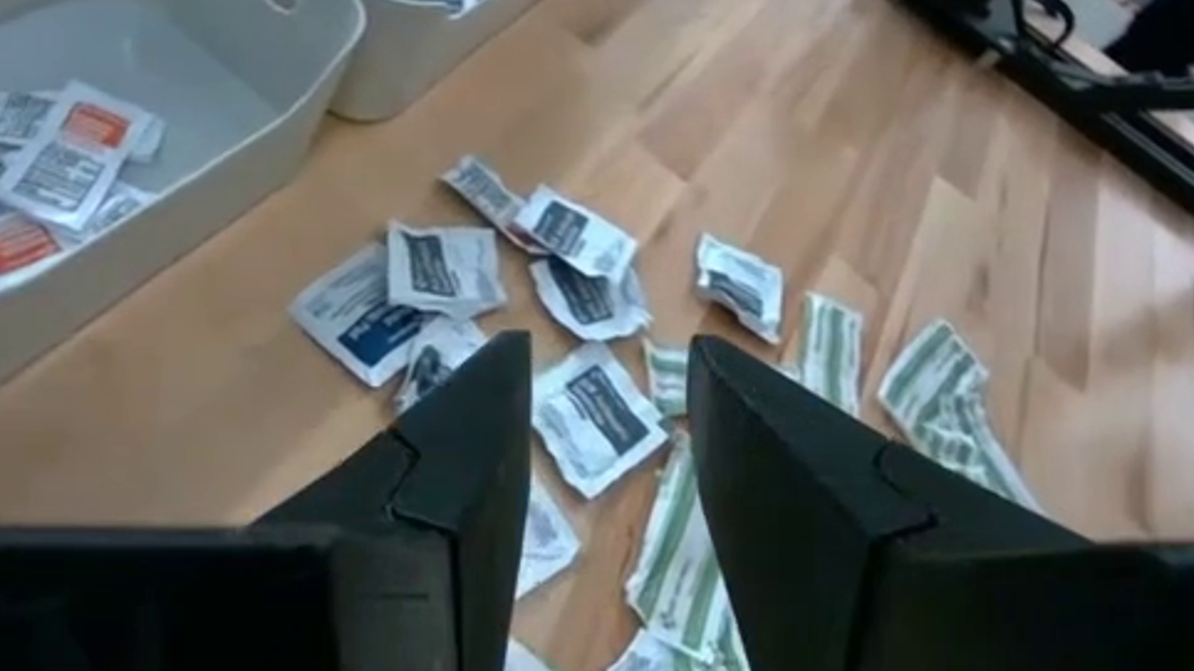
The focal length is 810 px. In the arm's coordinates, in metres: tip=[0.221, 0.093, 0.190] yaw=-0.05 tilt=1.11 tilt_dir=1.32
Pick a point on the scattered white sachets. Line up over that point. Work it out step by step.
Scattered white sachets: at (489, 276)
Where the gripper would land: below the image
Error right in the image ≈ 0.033 m
Error up in the image ≈ 0.163 m
Image right, in the arm's axes = (cos(yaw), sin(yaw)) = (cos(-0.05), sin(-0.05)) = (0.999, -0.050)
Image up, in the arm's axes = (-sin(yaw), cos(yaw)) = (0.050, 0.999)
Move = error right × image right + error up × image up = 0.033 × (0.999, -0.050) + 0.163 × (0.050, 0.999) = (0.041, 0.161) m
New position = tip + move = (0.221, 0.093) + (0.041, 0.161) = (0.262, 0.254) m
Distance to move = √(0.041² + 0.161²) = 0.166 m
Lined up to begin with (within 0.02 m)? 0.166 ≥ 0.02, so no
